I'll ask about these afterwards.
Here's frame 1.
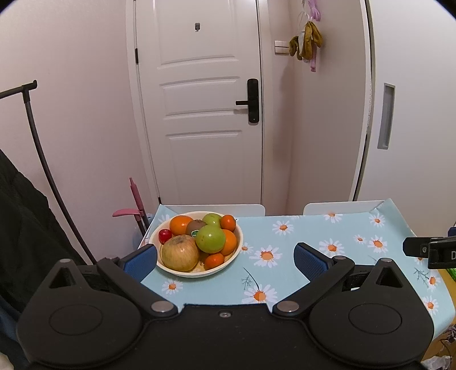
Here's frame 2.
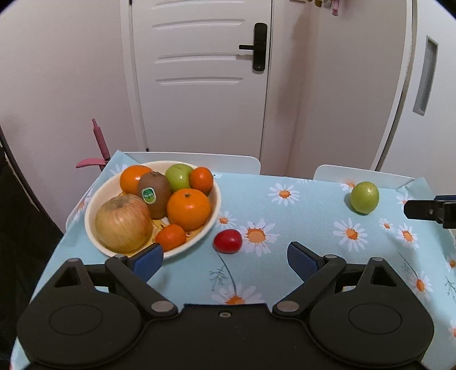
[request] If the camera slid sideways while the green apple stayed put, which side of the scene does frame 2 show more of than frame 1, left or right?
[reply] left
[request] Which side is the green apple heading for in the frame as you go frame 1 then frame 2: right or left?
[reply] right
